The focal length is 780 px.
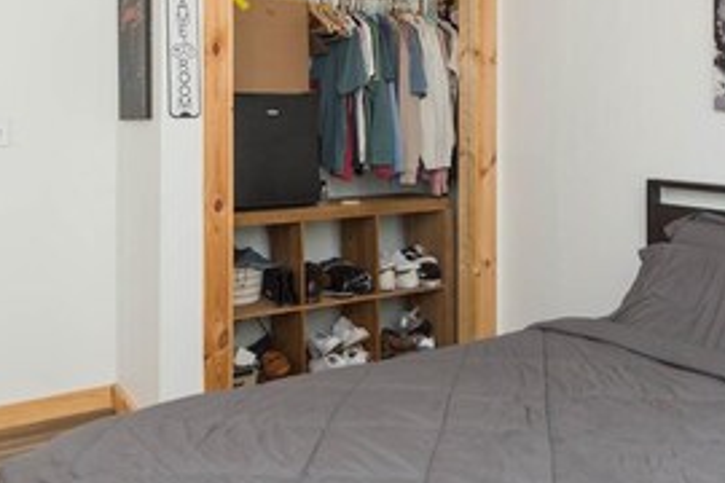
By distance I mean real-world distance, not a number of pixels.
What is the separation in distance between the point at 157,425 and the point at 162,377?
1.29 meters

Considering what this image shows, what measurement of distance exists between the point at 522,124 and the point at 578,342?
4.76ft

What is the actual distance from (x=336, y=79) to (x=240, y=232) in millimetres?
875

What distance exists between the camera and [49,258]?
3.45 m

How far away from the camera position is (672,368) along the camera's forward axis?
206 cm

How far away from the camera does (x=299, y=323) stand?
3562 mm

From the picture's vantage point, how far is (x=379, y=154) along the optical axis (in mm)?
3589

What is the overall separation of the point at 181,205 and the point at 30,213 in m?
0.85

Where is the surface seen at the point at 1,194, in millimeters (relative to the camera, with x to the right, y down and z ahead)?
(-1476, -216, 3320)

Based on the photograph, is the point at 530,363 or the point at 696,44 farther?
the point at 696,44

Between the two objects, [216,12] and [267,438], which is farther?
[216,12]

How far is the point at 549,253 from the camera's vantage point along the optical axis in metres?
3.42

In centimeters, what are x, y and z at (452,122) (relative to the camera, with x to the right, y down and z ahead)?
(44, -59, 371)

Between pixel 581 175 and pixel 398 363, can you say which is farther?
pixel 581 175

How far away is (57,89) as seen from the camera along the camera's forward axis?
11.0 ft

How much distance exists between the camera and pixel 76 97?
340 centimetres

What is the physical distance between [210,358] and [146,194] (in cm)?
67

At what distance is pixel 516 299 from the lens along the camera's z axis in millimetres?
3649

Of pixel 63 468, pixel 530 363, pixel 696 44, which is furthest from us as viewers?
pixel 696 44

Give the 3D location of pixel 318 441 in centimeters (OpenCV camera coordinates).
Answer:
(-8, 39, 168)

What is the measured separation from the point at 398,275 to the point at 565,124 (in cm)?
113

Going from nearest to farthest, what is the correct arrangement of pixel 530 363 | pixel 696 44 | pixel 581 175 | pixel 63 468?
pixel 63 468, pixel 530 363, pixel 696 44, pixel 581 175

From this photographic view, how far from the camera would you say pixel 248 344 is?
12.4 feet
